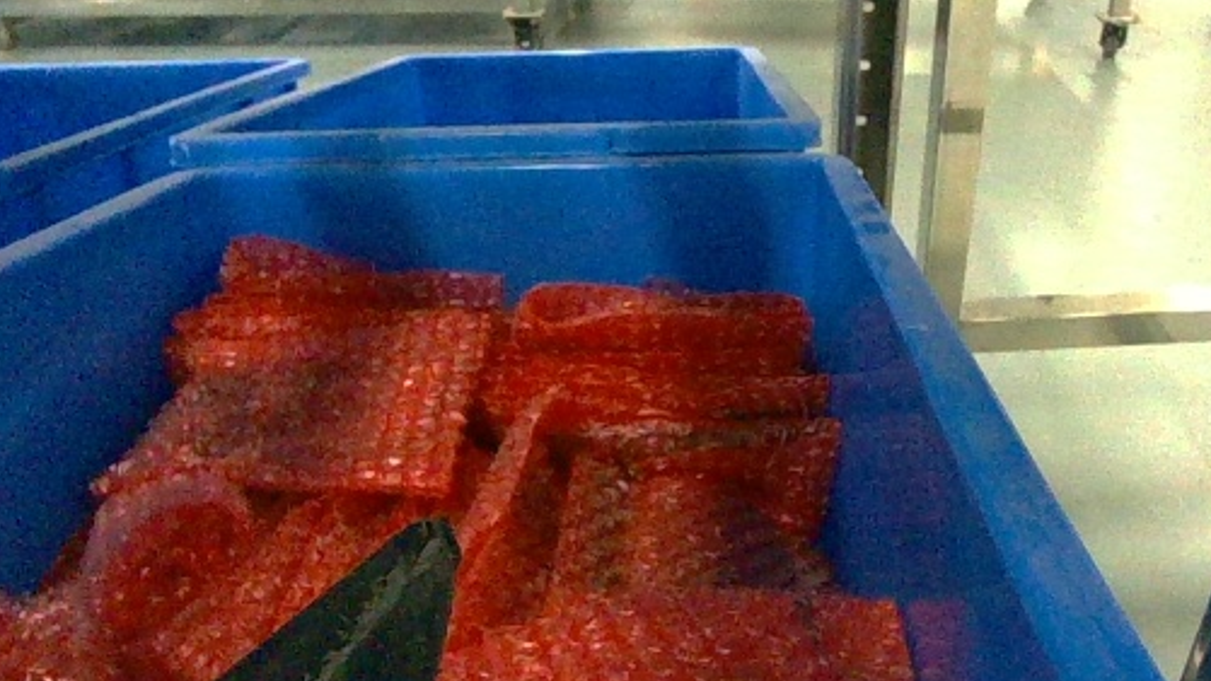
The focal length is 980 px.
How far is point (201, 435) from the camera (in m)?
0.384
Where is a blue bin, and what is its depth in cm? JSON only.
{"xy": [624, 100], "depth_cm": 95.9}
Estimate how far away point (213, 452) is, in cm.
37.2
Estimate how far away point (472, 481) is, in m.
0.371
